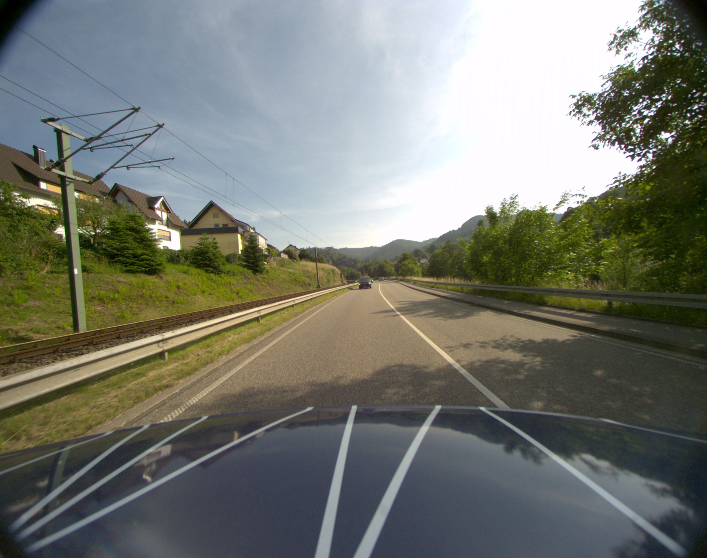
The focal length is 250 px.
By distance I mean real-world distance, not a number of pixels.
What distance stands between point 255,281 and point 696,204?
32.2m

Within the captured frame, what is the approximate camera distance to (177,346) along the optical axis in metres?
4.59

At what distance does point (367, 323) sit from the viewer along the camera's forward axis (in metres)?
9.48

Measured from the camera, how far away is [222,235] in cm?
5152

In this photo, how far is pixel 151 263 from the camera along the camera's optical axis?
17818mm

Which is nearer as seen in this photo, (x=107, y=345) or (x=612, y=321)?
(x=107, y=345)

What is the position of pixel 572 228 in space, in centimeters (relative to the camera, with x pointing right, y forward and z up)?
(1188, 1357, 292)

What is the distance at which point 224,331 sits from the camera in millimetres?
6115

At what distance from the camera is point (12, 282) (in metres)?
10.9

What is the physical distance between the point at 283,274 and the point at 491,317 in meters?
35.2

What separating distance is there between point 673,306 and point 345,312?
10690 millimetres

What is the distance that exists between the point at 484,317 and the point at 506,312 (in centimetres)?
118

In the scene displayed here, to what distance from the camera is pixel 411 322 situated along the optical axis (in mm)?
9289

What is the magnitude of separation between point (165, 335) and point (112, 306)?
862cm

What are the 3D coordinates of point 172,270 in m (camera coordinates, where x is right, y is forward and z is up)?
(-15.63, 21.32, 0.98)

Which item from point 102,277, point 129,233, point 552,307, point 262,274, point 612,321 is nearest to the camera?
point 612,321

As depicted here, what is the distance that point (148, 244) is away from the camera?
17.8m

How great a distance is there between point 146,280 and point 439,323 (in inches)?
753

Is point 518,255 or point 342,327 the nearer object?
point 342,327

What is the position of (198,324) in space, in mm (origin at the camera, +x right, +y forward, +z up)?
(-5911, 9407, -1598)

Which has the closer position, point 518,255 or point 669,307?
point 669,307

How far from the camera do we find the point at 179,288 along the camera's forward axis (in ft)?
61.6

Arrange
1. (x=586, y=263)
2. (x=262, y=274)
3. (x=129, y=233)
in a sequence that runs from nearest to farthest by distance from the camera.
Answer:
(x=586, y=263) < (x=129, y=233) < (x=262, y=274)
